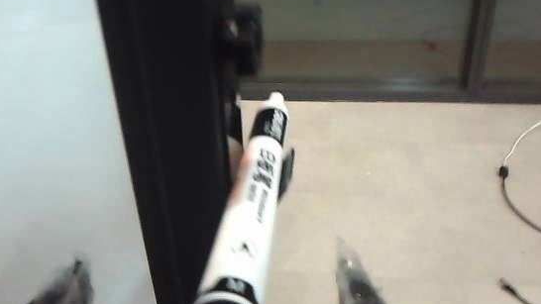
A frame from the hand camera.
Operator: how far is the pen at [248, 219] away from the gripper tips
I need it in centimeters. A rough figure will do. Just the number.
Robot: 3
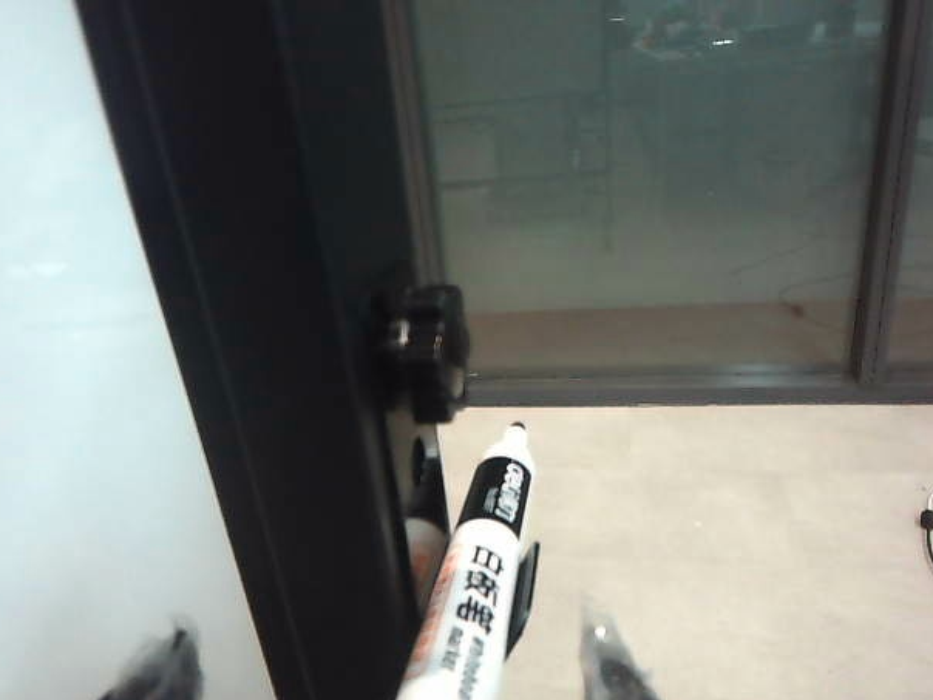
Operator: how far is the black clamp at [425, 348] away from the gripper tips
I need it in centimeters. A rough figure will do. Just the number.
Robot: 4
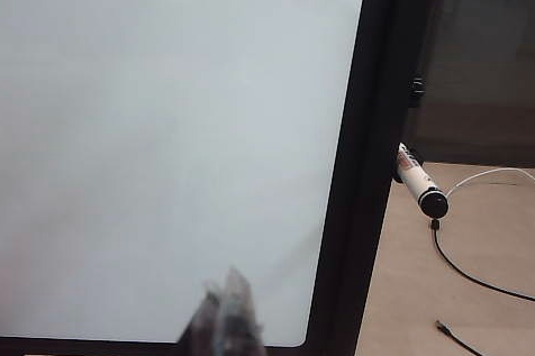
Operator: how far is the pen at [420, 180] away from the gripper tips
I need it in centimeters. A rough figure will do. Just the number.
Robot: 23
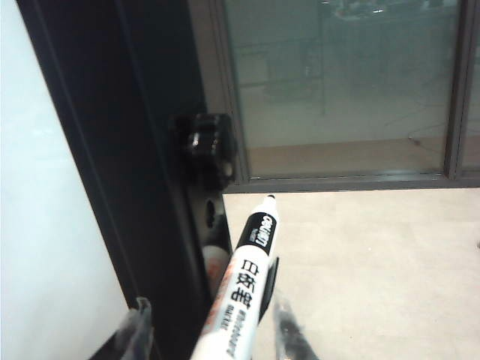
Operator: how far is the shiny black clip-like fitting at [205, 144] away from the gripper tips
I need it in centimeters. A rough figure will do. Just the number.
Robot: 5
